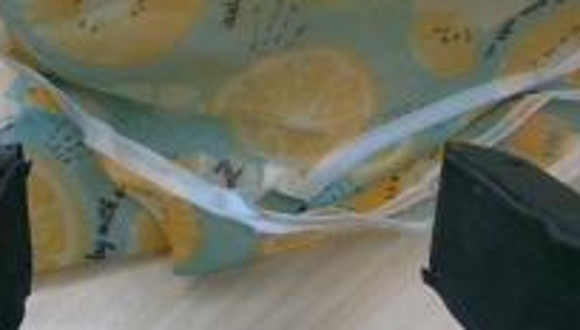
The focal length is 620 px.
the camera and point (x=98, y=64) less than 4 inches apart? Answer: no
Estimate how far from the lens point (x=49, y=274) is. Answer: Looks like 17 centimetres.
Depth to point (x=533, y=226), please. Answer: Its depth is about 8 centimetres.
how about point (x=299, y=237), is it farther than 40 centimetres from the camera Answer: no
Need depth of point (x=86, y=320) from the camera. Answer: About 17 centimetres from the camera.
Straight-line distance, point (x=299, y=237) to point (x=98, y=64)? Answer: The distance is about 7 centimetres.
